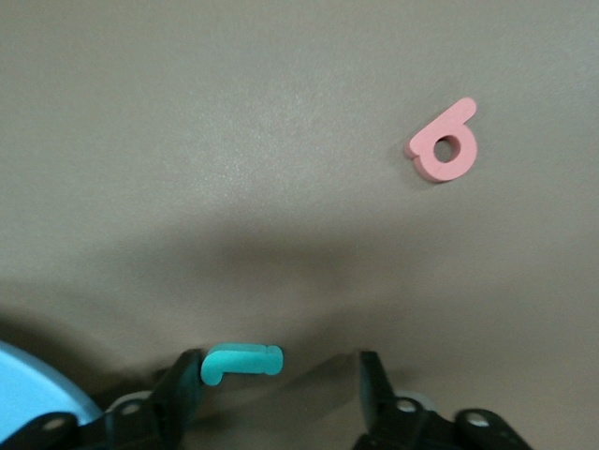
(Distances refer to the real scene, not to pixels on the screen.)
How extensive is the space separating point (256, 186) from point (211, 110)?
35 millimetres

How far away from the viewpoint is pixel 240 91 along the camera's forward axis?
0.478 ft

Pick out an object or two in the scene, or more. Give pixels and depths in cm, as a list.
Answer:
- salmon-pink letter (445,143): 15.2 cm
- blue plate (29,384): 13.2 cm

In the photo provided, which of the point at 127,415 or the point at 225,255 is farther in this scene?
the point at 225,255

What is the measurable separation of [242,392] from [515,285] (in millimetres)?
126

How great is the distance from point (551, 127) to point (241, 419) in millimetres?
182

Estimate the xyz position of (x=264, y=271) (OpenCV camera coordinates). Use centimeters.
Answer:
(-1.6, 1.7, 15.0)

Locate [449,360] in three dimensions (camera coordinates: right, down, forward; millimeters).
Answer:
(64, 57, 157)

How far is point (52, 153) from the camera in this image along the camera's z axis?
0.14m

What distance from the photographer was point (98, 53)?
0.14m

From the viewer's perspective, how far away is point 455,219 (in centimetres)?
15.4

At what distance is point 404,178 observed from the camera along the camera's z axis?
15.2cm

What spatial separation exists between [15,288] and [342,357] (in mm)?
136

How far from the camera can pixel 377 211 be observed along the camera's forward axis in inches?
5.98

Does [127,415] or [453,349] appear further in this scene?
[453,349]

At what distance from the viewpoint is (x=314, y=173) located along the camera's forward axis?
149mm

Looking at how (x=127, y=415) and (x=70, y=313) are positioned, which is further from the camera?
(x=70, y=313)

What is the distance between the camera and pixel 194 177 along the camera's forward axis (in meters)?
0.15
